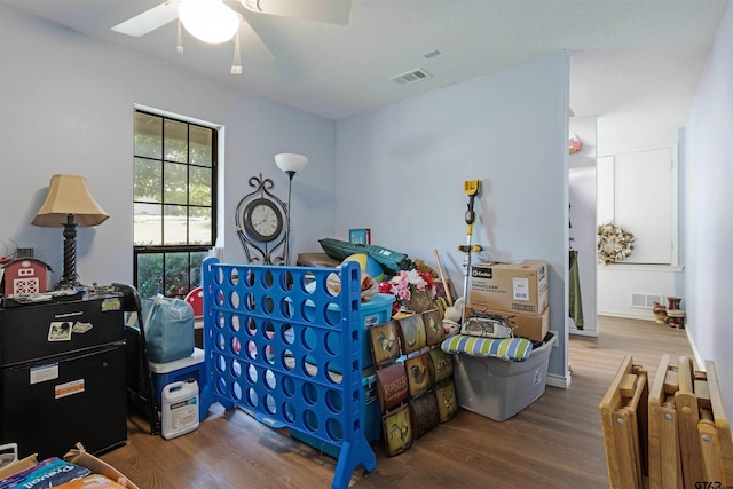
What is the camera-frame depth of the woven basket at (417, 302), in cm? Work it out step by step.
Edge pixels: (400, 300), (432, 300)
Physical size across the view: about 24.0 cm
Size in the image = 432 - 400 = 32 px
Focal length: about 370 px
Distance = focal length * physical size / size in the image = 370 * 24.0 / 32 = 277.5 cm
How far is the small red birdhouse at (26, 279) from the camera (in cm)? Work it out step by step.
Edge pixels: (2, 270), (51, 270)
Physical size across the view: about 30.6 cm
Size in the image = 51 - 2 = 49 px
Distance = focal length * physical size / size in the image = 370 * 30.6 / 49 = 231.1 cm
